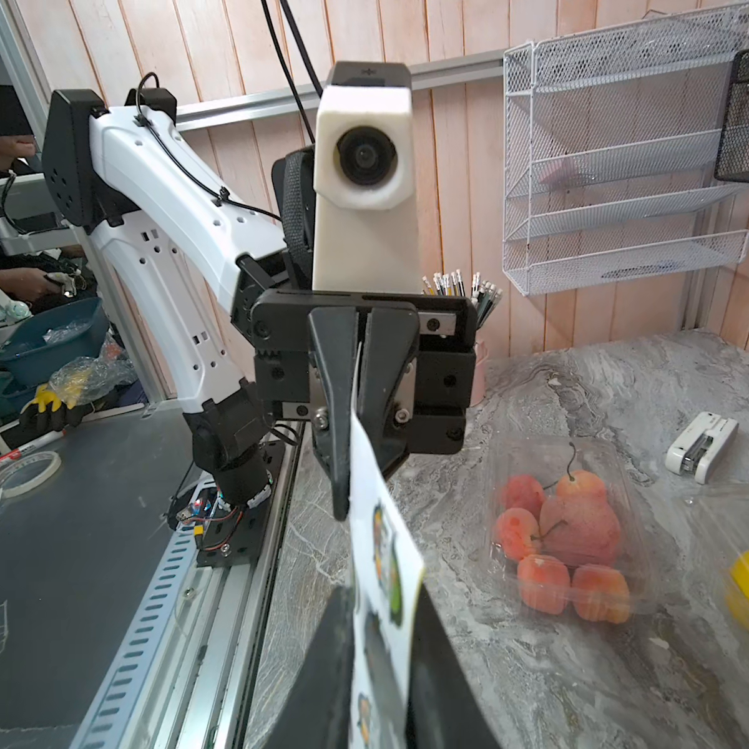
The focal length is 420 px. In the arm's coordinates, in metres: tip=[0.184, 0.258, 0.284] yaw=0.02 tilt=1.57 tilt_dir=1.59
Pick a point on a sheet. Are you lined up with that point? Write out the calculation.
Sheet: at (384, 551)
Going straight down, the gripper lands at: (384, 608)
Error right in the picture ~ 0.004 m
Error up in the picture ~ -0.011 m, ignoring height (the point only appears above the landing spot because of the viewpoint)
Picture right, in the arm's axes = (cos(yaw), sin(yaw)) = (cos(0.02), sin(0.02)) = (1.000, 0.020)
Picture up, in the arm's axes = (-sin(yaw), cos(yaw)) = (-0.020, 1.000)
Move = error right * picture right + error up * picture up = 0.004 * (1.000, 0.020) + (-0.011) * (-0.020, 1.000) = (0.004, -0.011) m
Goal = tip + move = (0.184, 0.258) + (0.004, -0.011) = (0.188, 0.247) m
Length of the move = sqrt(0.004**2 + (-0.011)**2) = 0.012 m
Lined up (within 0.02 m)? 0.012 < 0.02, so yes
